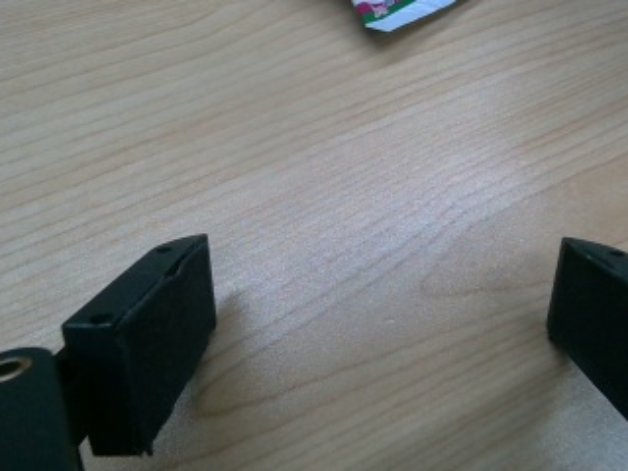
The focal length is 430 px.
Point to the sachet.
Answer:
(399, 10)

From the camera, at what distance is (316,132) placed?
130 mm

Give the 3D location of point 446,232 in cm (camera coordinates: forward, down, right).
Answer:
(11.1, -0.1, 3.5)

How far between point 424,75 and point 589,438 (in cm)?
11.2

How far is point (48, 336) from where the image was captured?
104mm

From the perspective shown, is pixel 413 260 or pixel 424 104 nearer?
pixel 413 260

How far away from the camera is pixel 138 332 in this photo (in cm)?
6.5

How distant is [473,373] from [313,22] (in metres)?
0.130

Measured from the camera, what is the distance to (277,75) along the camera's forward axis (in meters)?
0.142

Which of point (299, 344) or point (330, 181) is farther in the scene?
point (330, 181)

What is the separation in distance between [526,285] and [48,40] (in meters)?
0.176

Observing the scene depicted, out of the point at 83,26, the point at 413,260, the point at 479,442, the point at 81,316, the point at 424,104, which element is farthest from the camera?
the point at 83,26

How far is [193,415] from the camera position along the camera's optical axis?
0.094m

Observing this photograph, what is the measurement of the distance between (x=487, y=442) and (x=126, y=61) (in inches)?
6.15

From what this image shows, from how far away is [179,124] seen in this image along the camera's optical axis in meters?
0.134

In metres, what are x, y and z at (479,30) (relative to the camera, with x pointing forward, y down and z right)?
(0.149, -0.074, 0.060)

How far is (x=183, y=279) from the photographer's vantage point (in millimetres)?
79

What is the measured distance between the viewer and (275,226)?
0.377 feet
